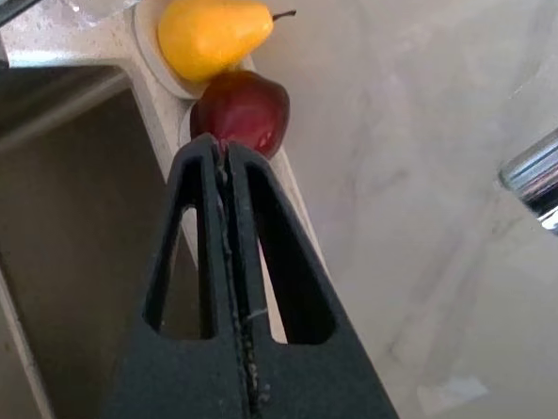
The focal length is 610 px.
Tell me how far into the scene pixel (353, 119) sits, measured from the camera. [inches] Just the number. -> 20.8
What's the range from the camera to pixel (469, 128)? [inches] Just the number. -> 19.8
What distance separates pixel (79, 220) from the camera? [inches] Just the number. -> 19.2
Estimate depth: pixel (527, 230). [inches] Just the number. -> 20.0
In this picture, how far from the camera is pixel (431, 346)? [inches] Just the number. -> 21.8
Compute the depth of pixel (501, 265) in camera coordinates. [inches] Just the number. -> 20.5
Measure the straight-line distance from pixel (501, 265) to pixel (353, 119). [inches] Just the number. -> 6.5
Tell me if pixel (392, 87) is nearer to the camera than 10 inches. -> no
